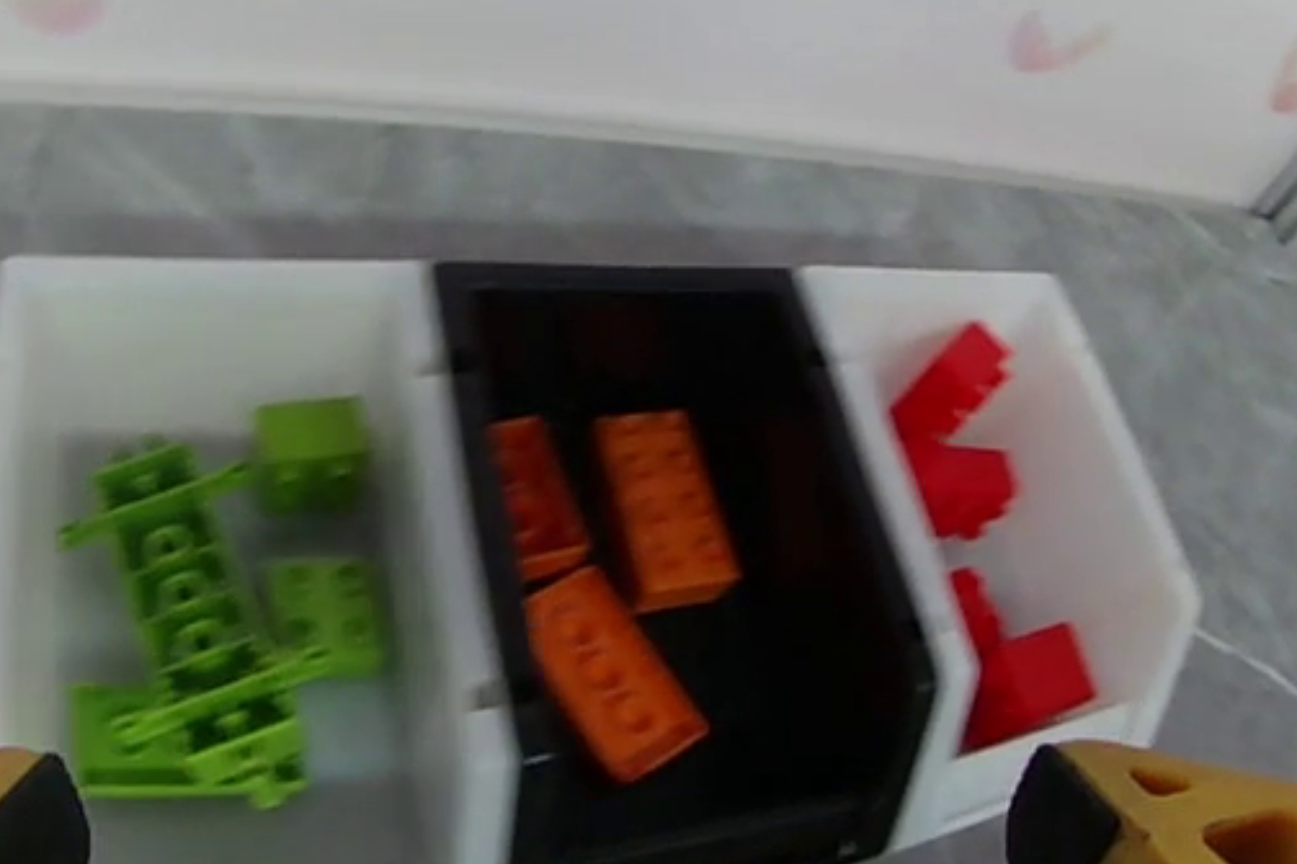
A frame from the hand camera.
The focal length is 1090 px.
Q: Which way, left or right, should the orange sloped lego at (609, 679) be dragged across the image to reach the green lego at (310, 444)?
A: left
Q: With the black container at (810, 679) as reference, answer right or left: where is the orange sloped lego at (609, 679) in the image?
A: left
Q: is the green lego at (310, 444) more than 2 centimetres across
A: yes
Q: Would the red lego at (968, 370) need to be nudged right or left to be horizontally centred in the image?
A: left
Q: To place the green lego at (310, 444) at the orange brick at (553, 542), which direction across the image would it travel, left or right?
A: right
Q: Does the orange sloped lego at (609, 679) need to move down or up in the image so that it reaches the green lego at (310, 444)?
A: up
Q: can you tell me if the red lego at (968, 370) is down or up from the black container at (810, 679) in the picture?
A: up
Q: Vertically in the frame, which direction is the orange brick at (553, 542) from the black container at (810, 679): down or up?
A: up
